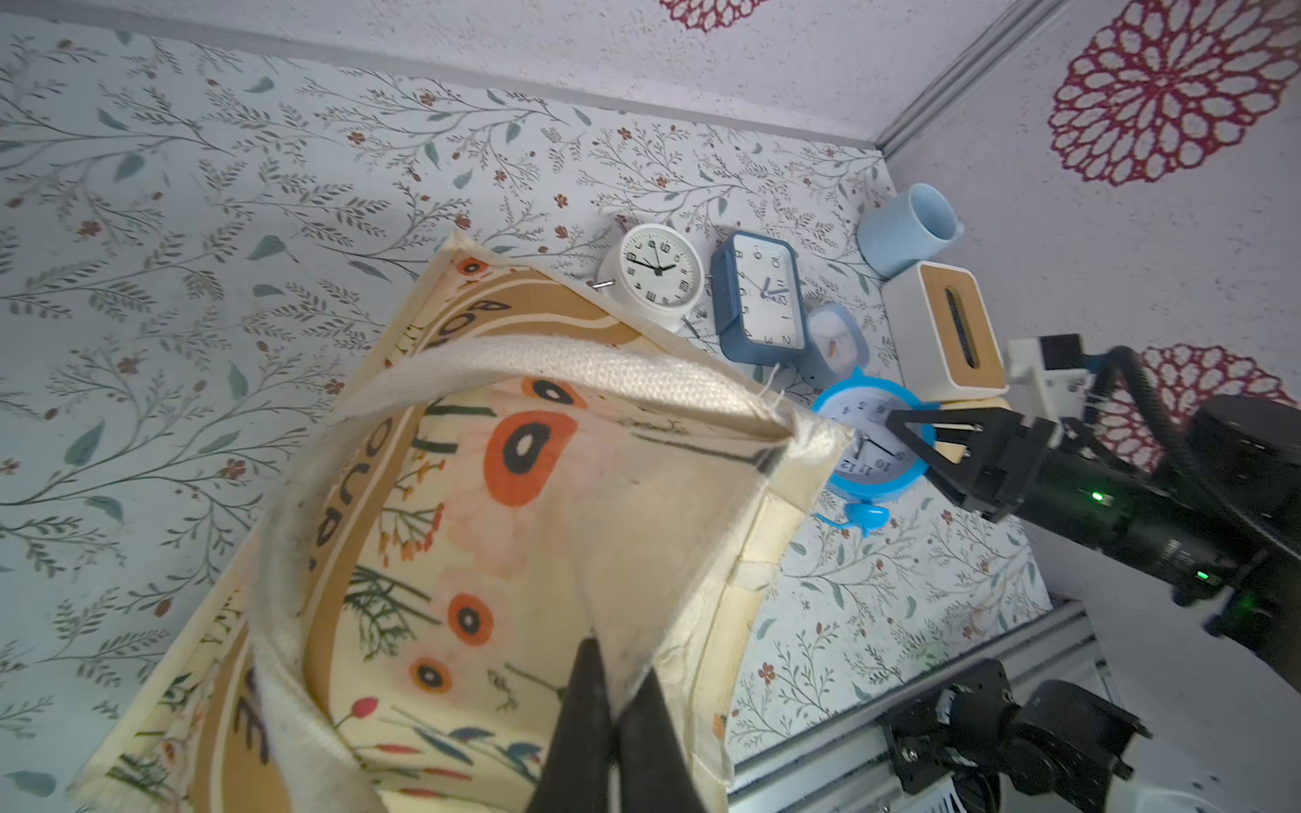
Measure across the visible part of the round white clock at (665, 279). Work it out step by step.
Physical size ≈ 9.9 cm
Opposite edges: (617, 244), (697, 303)
Size in pixels = sqrt((697 - 617)^2 + (303 - 244)^2) = 99 px
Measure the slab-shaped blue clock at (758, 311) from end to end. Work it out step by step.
Physical size ≈ 15.0 cm
Opposite edges: (750, 233), (764, 365)
Size in pixels = sqrt((764 - 750)^2 + (365 - 233)^2) = 133 px
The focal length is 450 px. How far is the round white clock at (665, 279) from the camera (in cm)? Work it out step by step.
Depth = focal length * physical size / size in pixels = 450 * 9.9 / 99 = 45.0 cm
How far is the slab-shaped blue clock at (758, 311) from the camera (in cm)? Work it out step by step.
Depth = focal length * physical size / size in pixels = 450 * 15.0 / 133 = 50.8 cm
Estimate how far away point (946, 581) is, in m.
0.552
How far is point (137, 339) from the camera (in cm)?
34.4
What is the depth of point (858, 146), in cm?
76.8
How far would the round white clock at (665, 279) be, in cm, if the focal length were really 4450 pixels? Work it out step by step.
Depth = focal length * physical size / size in pixels = 4450 * 9.9 / 99 = 445.0 cm
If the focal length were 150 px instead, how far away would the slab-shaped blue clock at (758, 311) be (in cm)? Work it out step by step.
Depth = focal length * physical size / size in pixels = 150 * 15.0 / 133 = 16.9 cm
